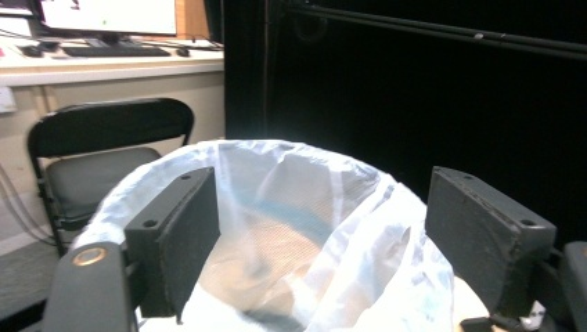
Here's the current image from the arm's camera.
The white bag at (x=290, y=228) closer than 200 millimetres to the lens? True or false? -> false
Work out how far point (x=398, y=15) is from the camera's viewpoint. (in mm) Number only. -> 1157
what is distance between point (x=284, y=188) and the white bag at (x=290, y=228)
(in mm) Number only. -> 52
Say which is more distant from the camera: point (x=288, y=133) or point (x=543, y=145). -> point (x=288, y=133)
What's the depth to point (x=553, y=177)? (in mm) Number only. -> 993
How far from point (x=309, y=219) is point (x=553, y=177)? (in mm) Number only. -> 1071
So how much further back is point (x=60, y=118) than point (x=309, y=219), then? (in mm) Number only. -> 408
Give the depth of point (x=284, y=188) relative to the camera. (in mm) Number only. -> 330
